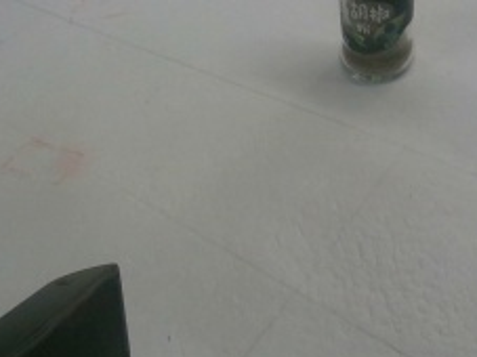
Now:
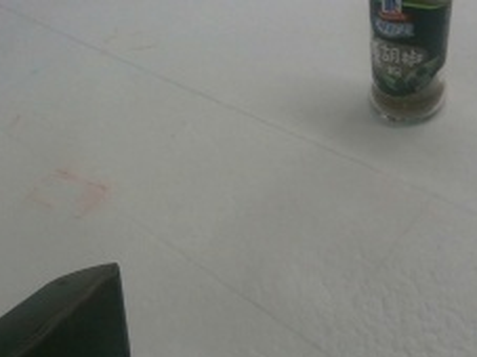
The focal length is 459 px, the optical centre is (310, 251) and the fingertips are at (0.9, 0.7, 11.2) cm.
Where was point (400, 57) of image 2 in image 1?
[368, 13]
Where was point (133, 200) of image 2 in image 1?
[111, 165]
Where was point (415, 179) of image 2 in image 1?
[386, 133]
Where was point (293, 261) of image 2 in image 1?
[271, 214]
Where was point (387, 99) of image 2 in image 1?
[358, 58]
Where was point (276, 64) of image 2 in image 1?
[247, 27]
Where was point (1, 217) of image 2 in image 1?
out of view
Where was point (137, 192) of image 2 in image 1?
[114, 156]
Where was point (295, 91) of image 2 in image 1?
[267, 54]
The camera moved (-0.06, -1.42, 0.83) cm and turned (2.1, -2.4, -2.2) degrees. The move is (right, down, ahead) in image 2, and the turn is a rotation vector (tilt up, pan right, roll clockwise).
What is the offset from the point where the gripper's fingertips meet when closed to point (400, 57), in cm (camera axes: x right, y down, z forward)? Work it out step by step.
Match in image 1: (368, 13)
Lens distortion: small
Corrected for the turn = (368, 13) rotated by (-2.1, 2.4, 2.2) degrees = (395, 35)
Shift in y = 35 - 57 = -22 px
Pixels from centre = 35 - 251 = -216 px
Depth = (focal length * move down - pixels from centre * move ahead) / shift = (459 * (-1.42) - (-216) * 0.83) / (-22) = (-651.78 - (-179.28)) / (-22) = -472.5 / (-22) = 21.5 cm
Right of the camera = (x - centre x) * depth / focal length = (400 - 310) * 21.5 / 459 = 4.2 cm
Down from the camera = (y - centre y) * depth / focal length = (57 - 251) * 21.5 / 459 = -9.1 cm
Offset = (right, down, depth) - fingertips = (4.2, -9.1, 21.5) - (0.9, 0.7, 11.2) = (3.3, -9.8, 10.3) cm
Between the fingers? no
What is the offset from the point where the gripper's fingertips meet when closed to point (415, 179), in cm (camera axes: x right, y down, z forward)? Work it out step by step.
Match in image 1: (386, 133)
Lens distortion: small
Corrected for the turn = (386, 133) rotated by (-2.1, 2.4, 2.2) degrees = (409, 153)
Shift in y = 153 - 179 = -26 px
Pixels from centre = 153 - 251 = -98 px
Depth = (focal length * move down - pixels from centre * move ahead) / shift = (459 * (-1.42) - (-98) * 0.83) / (-26) = (-651.78 - (-81.34)) / (-26) = -570.44 / (-26) = 21.9 cm
Right of the camera = (x - centre x) * depth / focal length = (415 - 310) * 21.9 / 459 = 5.0 cm
Down from the camera = (y - centre y) * depth / focal length = (179 - 251) * 21.9 / 459 = -3.4 cm
Offset = (right, down, depth) - fingertips = (5.0, -3.4, 21.9) - (0.9, 0.7, 11.2) = (4.1, -4.1, 10.7) cm
Between the fingers? no
